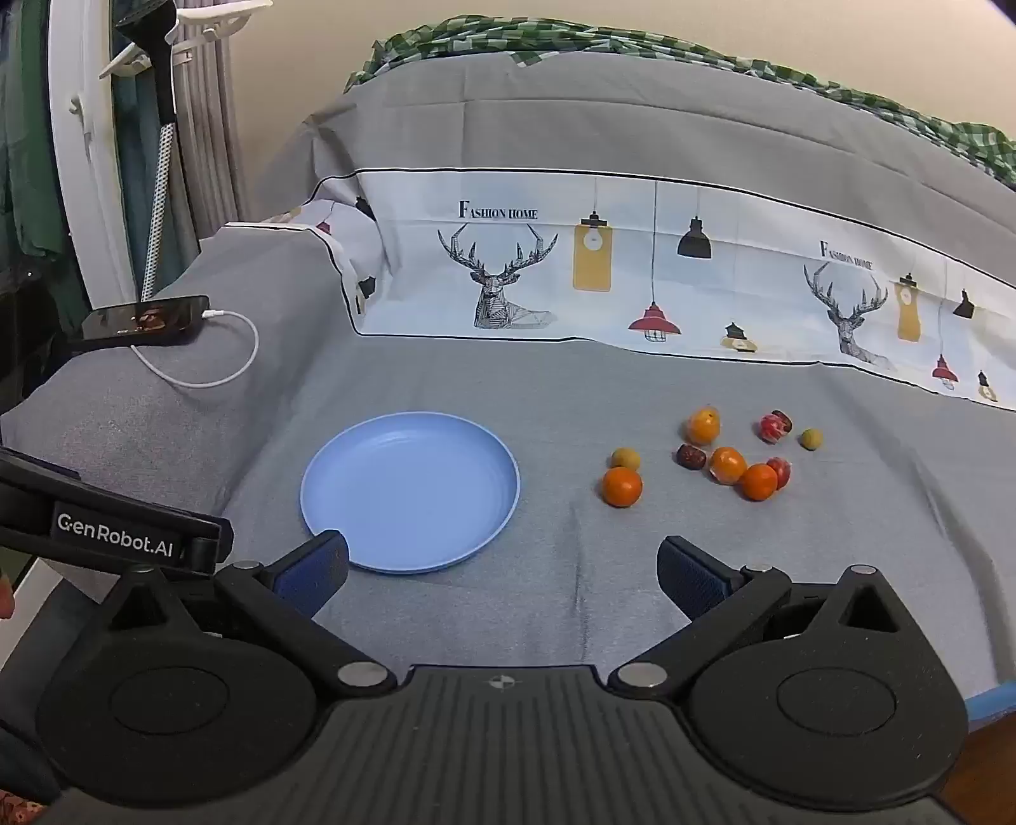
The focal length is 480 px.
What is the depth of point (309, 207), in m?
0.699
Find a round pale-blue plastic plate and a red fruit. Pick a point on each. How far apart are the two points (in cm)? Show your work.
Round pale-blue plastic plate: pixel (418, 491), depth ~ 43.6 cm
Red fruit: pixel (781, 465), depth ~ 43.4 cm
Gap in the image plane ~ 36.8 cm
Depth gap = 43.6 - 43.4 = 0.2 cm
Distance = sqrt(gap in the image plane**2 + depth gap**2) = sqrt(36.8**2 + 0.2**2) = 36.8 cm
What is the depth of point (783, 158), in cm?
59.6
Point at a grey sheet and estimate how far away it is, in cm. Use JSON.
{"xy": [908, 488], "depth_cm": 41.6}
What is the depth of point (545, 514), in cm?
42.2
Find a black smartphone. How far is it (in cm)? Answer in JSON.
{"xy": [164, 322], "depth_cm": 36.5}
